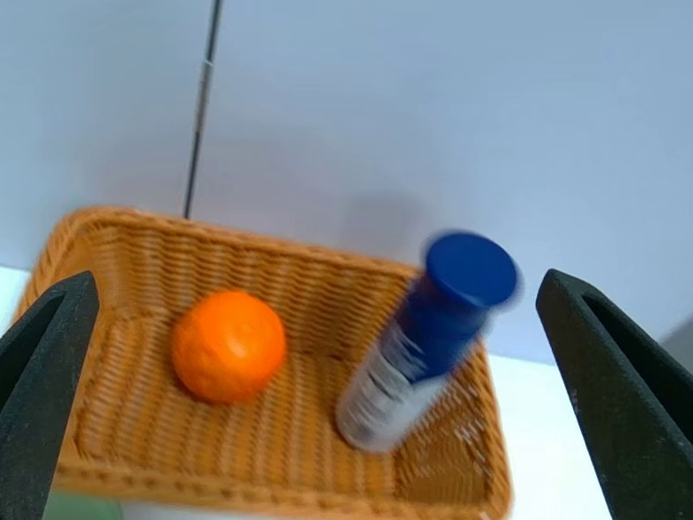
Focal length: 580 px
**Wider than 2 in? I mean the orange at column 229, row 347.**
yes

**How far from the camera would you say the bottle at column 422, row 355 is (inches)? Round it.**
approximately 12 in

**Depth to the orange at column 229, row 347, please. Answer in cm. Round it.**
approximately 36 cm

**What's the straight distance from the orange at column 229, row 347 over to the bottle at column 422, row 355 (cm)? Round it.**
approximately 12 cm

